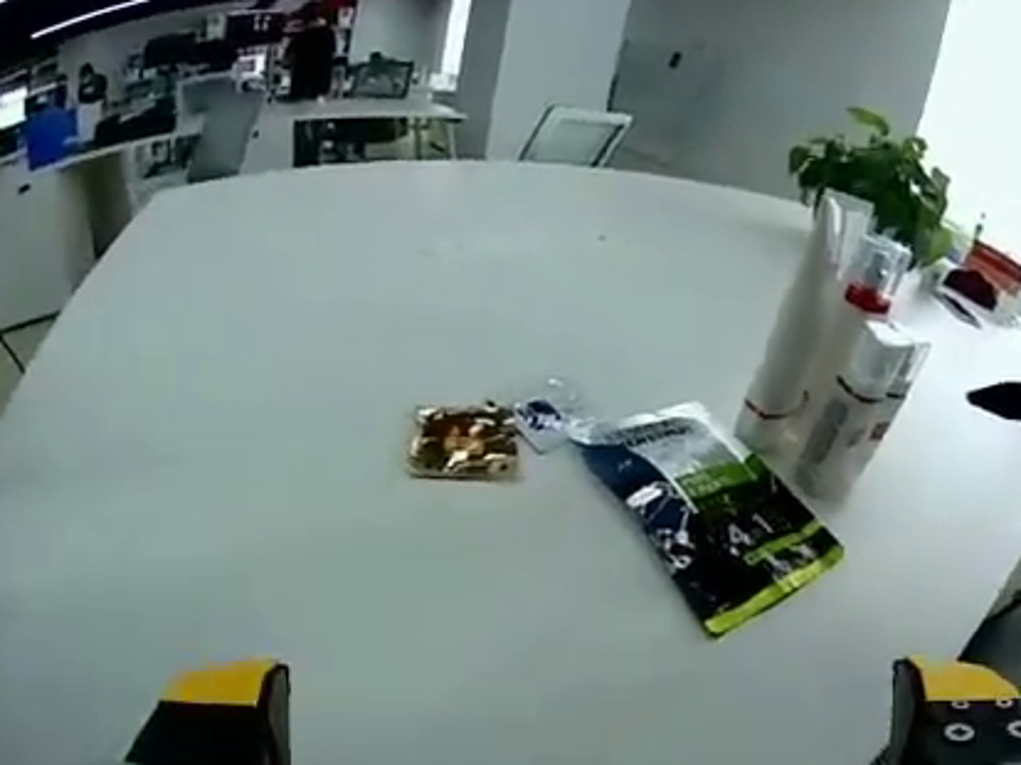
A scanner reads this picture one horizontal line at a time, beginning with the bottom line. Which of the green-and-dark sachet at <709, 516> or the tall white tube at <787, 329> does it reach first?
The green-and-dark sachet.

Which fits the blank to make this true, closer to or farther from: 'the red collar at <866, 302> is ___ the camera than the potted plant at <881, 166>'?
Closer to.

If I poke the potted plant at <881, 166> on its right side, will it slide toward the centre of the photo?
Yes.

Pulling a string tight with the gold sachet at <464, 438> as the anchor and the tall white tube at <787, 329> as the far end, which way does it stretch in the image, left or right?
Right.

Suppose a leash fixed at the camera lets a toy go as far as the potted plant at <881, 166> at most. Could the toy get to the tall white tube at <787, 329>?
Yes.

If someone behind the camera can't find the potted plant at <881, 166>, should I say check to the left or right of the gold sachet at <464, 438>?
Right.

